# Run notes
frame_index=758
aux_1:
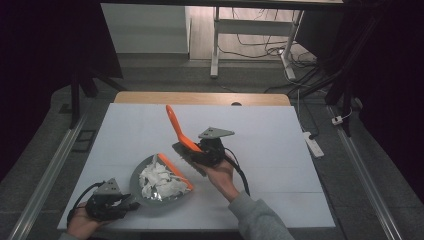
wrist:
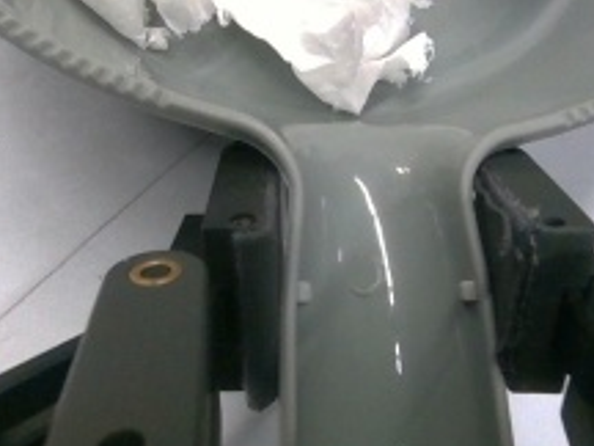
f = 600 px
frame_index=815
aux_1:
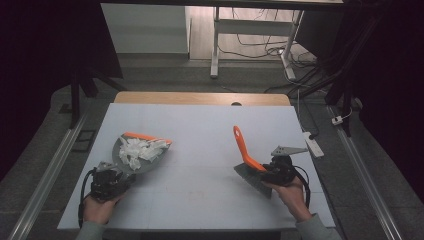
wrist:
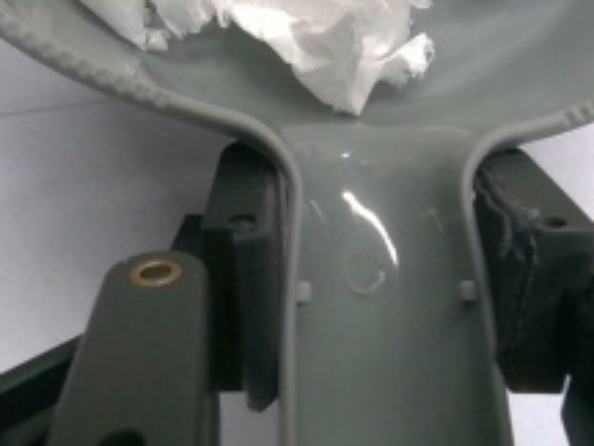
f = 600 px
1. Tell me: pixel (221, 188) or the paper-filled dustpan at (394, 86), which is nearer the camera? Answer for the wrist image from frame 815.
Pixel (221, 188)
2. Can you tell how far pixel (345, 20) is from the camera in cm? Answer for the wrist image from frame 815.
~11.7 cm
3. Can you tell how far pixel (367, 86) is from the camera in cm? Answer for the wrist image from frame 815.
~11.8 cm
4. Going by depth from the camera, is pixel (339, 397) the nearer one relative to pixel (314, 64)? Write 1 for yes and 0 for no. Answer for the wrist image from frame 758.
1
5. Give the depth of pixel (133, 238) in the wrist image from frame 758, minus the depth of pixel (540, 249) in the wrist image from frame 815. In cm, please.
4.4 cm
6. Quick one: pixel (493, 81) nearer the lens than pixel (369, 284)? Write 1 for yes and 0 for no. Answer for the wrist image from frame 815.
0
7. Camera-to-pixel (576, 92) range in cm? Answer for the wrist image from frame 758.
~10.7 cm
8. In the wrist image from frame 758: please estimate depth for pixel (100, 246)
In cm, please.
~12.0 cm
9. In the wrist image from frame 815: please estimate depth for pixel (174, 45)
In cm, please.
~12.4 cm
